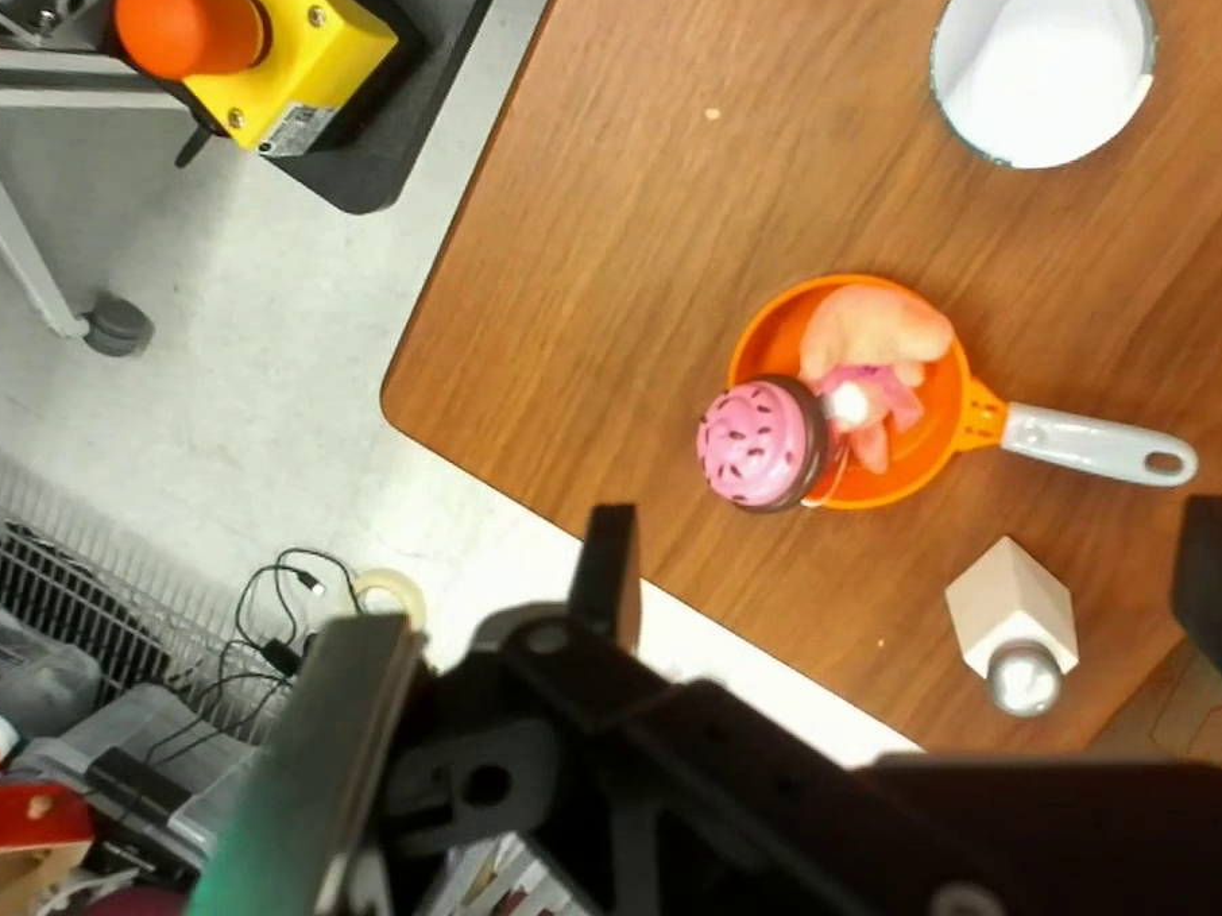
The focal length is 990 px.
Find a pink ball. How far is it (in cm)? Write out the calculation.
Position in the image: (754, 444)
Edge pixels: (696, 444), (827, 444)
Span in pixels = 827 - 696 = 131 px
True span: about 4.4 cm
Depth = focal length * true span / span in pixels = 990 * 4.4 / 131 = 33.3 cm
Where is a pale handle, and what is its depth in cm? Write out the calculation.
Position in the image: (1094, 444)
Edge pixels: (1003, 427), (1197, 468)
Span in pixels = sqrt((1197 - 1003)^2 + (468 - 427)^2) = 198 px
True span: about 6.5 cm
Depth = focal length * true span / span in pixels = 990 * 6.5 / 198 = 32.5 cm
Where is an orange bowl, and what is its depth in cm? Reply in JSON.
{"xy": [892, 484], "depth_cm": 37.3}
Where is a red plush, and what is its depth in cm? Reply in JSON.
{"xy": [871, 331], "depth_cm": 33.7}
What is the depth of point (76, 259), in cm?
132.6
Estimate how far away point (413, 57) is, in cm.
43.7
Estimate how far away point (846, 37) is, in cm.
35.2
